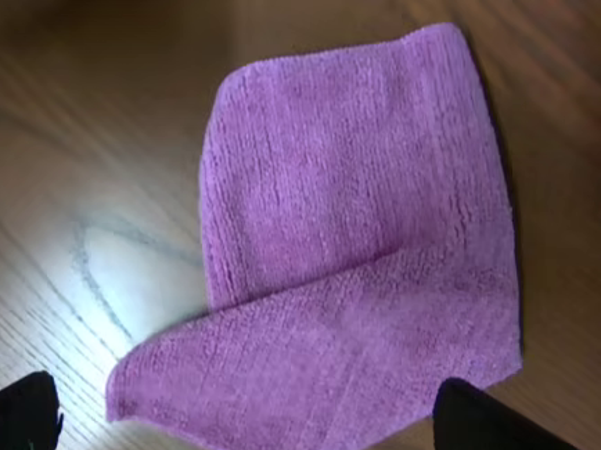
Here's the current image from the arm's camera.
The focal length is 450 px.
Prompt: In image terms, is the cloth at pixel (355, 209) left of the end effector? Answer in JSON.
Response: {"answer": false}

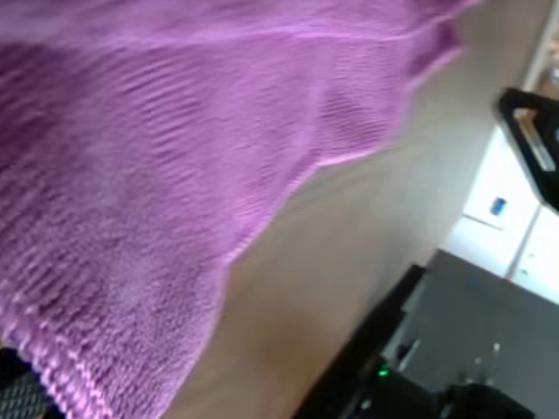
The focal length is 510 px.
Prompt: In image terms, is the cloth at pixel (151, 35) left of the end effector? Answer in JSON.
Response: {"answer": true}

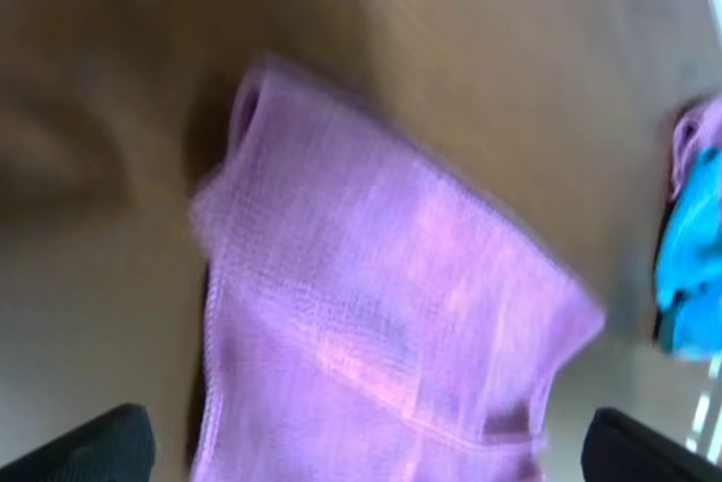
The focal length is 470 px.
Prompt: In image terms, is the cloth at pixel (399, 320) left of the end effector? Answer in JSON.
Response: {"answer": false}

